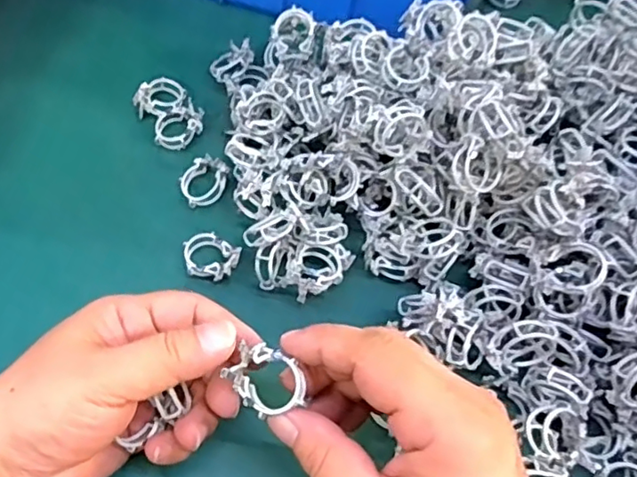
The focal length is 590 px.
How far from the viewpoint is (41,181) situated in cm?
34.9

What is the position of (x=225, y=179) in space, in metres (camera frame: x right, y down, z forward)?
(-0.057, -0.035, 0.352)

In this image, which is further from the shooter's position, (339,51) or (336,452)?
(339,51)

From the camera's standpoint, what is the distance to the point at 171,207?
0.347 metres

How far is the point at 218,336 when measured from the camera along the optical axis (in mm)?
224

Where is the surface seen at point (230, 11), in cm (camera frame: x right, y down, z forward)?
(-6.6, -16.5, 43.4)

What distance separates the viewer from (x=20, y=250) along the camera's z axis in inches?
12.65

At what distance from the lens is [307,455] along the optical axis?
8.58 inches

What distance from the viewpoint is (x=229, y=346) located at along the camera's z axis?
0.224 metres

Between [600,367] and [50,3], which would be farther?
[50,3]

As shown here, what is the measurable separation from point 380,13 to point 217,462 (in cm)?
29.4

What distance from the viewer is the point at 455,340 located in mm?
296

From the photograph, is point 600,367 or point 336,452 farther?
point 600,367

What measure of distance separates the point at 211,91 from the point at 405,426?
268 millimetres

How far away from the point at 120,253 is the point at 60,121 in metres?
0.111

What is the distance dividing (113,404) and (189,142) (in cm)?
20.2

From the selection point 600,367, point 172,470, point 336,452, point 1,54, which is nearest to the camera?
point 336,452

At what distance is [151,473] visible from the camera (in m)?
0.272

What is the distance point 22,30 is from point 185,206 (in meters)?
0.200

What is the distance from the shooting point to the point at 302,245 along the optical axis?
322mm

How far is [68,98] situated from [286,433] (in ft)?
0.924

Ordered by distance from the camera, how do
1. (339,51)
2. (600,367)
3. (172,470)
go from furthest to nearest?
1. (339,51)
2. (600,367)
3. (172,470)

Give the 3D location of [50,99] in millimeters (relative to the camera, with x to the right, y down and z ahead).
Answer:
(-182, -96, 380)
